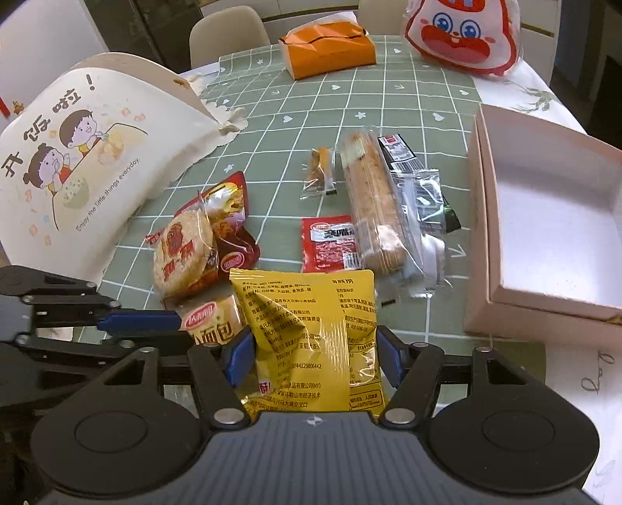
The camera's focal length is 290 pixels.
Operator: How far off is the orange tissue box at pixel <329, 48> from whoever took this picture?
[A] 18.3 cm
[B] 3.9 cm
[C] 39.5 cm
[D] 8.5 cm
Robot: [C]
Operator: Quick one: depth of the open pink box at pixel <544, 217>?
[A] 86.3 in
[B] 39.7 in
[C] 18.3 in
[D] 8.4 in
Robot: [D]
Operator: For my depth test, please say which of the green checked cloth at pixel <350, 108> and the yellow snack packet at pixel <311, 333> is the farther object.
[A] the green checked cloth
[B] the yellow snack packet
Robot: [A]
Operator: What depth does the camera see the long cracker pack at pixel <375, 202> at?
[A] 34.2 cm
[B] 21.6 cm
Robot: [B]
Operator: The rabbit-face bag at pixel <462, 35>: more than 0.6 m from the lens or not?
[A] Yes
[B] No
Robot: [B]
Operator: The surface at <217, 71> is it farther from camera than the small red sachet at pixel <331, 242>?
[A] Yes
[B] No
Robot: [A]
